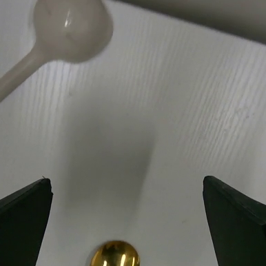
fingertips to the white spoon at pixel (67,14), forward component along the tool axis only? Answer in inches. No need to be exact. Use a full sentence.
The axial distance from the jaws to the white spoon at pixel (67,14) is 3 inches.

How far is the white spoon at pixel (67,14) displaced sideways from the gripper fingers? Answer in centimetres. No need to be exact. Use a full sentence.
The off-center distance of the white spoon at pixel (67,14) from the gripper centerline is 3 centimetres to the left.

